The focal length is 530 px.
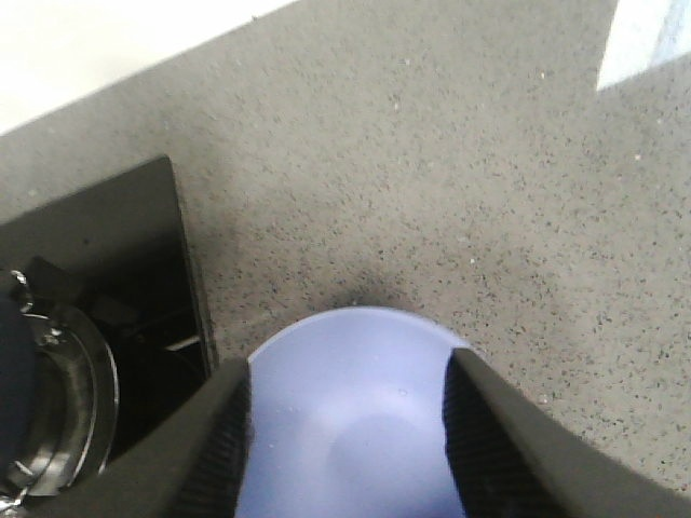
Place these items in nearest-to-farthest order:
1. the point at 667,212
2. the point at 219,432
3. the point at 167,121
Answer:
the point at 219,432
the point at 667,212
the point at 167,121

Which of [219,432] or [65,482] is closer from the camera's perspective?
[219,432]

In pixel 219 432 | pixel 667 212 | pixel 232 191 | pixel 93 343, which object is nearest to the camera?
pixel 219 432

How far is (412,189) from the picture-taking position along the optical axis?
1.210 feet

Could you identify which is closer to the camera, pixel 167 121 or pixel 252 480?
pixel 252 480

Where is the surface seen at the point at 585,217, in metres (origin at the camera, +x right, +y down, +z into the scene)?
(0.147, -0.019, 0.331)

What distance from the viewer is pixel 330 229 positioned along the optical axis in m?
0.371

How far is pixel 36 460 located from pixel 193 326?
11.6cm

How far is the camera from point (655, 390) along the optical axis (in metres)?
0.283

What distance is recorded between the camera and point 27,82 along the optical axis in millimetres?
456

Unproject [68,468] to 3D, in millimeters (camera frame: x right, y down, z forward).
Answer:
(-173, 136, 327)

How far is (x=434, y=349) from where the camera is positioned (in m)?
0.262

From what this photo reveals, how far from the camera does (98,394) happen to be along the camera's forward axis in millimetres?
346

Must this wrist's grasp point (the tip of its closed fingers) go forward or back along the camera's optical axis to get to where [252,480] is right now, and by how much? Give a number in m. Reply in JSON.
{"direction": "forward", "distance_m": 0.165}

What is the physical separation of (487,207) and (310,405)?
0.170m

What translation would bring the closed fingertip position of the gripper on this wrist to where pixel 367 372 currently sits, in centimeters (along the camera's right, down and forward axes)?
(0.9, 3.8, 17.8)

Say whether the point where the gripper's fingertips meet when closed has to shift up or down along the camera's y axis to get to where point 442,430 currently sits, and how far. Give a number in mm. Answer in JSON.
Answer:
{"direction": "down", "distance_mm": 68}

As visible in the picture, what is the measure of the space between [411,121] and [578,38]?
0.134m

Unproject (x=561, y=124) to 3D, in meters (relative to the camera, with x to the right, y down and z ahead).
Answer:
(0.145, -0.084, 0.362)

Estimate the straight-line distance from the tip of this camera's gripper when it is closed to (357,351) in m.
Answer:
0.171

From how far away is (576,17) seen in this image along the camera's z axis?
397 mm

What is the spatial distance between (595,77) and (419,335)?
0.239 metres

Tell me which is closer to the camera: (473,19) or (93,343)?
(93,343)

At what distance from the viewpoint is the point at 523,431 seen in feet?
0.263

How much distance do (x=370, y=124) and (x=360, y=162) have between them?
0.034m

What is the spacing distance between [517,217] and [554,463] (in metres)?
0.286

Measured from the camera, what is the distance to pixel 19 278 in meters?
0.331
